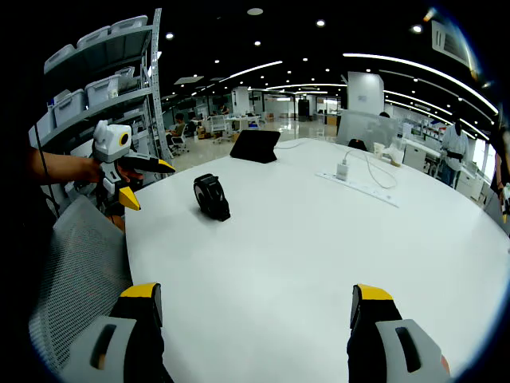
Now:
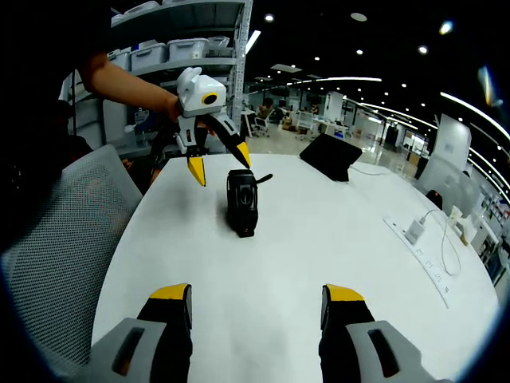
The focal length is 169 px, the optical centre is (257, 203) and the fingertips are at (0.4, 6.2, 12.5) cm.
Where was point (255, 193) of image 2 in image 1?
[220, 186]
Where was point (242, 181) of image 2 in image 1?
[209, 181]
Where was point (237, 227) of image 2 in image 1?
[217, 214]
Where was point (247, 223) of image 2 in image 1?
[223, 209]
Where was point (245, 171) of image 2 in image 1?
[207, 175]
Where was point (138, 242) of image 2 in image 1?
[146, 259]
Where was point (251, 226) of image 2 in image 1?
[227, 210]
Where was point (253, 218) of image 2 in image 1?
[225, 204]
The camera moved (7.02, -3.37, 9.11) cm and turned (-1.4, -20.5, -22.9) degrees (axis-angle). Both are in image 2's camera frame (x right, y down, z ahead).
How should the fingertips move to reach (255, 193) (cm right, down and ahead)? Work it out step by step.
Same point in image 1: (220, 186)
Lens distortion: small
Corrected for the turn = (220, 186) rotated by (1.4, 20.5, 22.9) degrees = (290, 181)
Parallax in x = 290 - 255 = 35 px
Pixels from centre = 290 - 257 = 33 px
Depth = (focal length × move right - pixels from centre × move ahead) / parallax = (169 × 7.02 - 33 × 9.11) / 35 = (1186.38 - 300.63) / 35 = 885.75 / 35 = 25.3 cm
Right of the camera = (x - centre x) × depth / focal length = (255 - 257) × 25.3 / 169 = -0.3 cm
Down from the camera = (y - centre y) × depth / focal length = (193 - 203) × 25.3 / 169 = -1.5 cm
From the fingertips = (right, down, depth) - fingertips = (-0.3, -1.5, 25.3) - (0.4, 6.2, 12.5) = (-0.7, -7.7, 12.8) cm
Between the fingers? no
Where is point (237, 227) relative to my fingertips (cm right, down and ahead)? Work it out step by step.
Same point in image 1: (217, 214)
Lens distortion: small
Corrected for the turn = (217, 214) rotated by (1.4, 20.5, 22.9) degrees = (276, 206)
Parallax in x = 276 - 237 = 39 px
Pixels from centre = 276 - 257 = 19 px
Depth = (focal length × move right - pixels from centre × move ahead) / parallax = (169 × 7.02 - 19 × 9.11) / 39 = (1186.38 - 173.09) / 39 = 1013.29 / 39 = 26.0 cm
Right of the camera = (x - centre x) × depth / focal length = (237 - 257) × 26.0 / 169 = -3.1 cm
Down from the camera = (y - centre y) × depth / focal length = (227 - 203) × 26.0 / 169 = 3.7 cm
From the fingertips = (right, down, depth) - fingertips = (-3.1, 3.7, 26.0) - (0.4, 6.2, 12.5) = (-3.5, -2.5, 13.5) cm
Between the fingers? no
